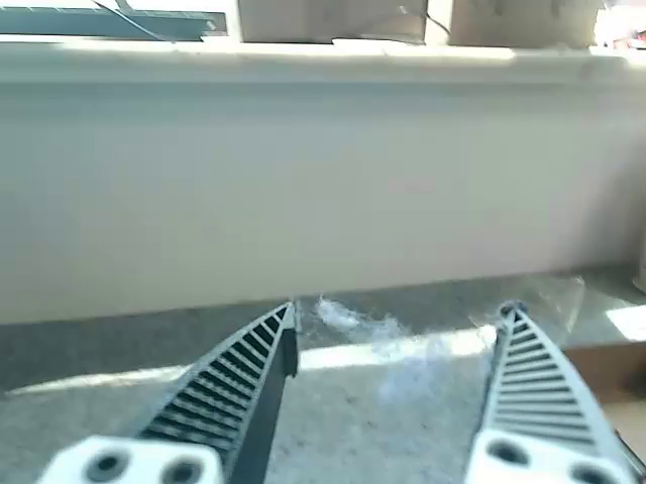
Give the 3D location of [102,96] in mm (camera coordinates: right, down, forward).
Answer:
(-201, -132, 416)

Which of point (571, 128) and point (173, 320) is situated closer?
point (173, 320)

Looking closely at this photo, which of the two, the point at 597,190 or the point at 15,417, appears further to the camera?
the point at 597,190

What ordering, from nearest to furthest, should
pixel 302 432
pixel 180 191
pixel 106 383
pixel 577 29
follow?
pixel 302 432 → pixel 106 383 → pixel 180 191 → pixel 577 29

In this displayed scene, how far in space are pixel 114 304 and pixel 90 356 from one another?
0.260 feet

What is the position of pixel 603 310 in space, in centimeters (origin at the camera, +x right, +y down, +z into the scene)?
(31.8, 7.8, 51.9)

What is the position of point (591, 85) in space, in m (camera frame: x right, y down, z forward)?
(0.303, -0.176, 0.514)

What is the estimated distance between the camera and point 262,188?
485 mm

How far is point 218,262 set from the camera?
0.509 m

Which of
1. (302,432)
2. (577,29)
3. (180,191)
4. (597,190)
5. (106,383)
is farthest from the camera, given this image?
(597,190)

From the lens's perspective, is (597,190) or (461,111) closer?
(461,111)

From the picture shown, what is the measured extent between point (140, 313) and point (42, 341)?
0.309 feet

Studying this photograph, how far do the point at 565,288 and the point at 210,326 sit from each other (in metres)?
0.416

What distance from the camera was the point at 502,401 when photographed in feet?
0.295

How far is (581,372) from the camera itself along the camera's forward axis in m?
0.389

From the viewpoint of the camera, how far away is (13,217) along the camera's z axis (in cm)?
44.6

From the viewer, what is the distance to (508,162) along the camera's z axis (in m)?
0.532

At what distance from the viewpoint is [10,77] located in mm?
382

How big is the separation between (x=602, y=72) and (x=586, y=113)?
0.159ft

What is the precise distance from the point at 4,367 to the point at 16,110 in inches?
9.21

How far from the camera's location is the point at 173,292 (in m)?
0.511

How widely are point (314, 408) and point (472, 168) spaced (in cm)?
32.3

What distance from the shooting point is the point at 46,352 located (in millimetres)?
439
